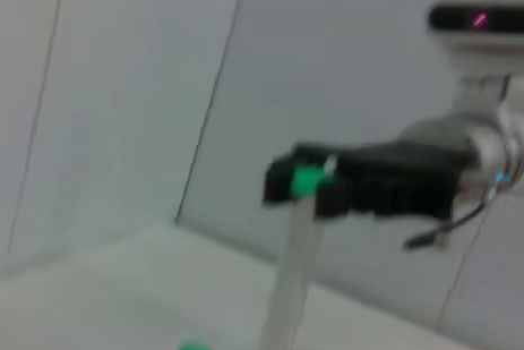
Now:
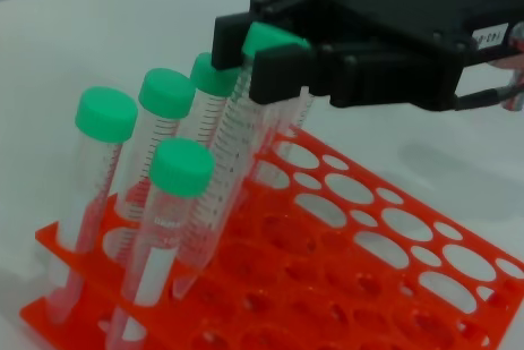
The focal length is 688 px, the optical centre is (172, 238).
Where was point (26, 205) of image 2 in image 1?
out of view
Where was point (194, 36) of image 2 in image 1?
[87, 346]
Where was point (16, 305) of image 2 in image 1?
out of view
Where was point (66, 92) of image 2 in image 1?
out of view
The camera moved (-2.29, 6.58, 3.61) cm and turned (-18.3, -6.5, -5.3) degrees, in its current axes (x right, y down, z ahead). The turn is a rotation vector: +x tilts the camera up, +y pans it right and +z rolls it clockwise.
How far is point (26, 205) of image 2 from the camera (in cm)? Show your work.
Same point in image 1: out of view, so can't triangulate
Depth by eye ≈ 36.1 cm
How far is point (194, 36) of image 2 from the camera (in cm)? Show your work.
Same point in image 1: (87, 346)
Lens distortion: small
Corrected for the turn = (87, 346) rotated by (18.3, 6.5, 5.3) degrees = (167, 120)
Parallax in y = 120 - 36 = 84 px
Pixels from centre = 120 - 238 = -118 px
Depth = (focal length · move down - pixels from centre · move ahead) / parallax = (688 · 6.58 - (-118) · 3.61) / 84 = (4527.04 - (-425.98)) / 84 = 4953.02 / 84 = 59.0 cm
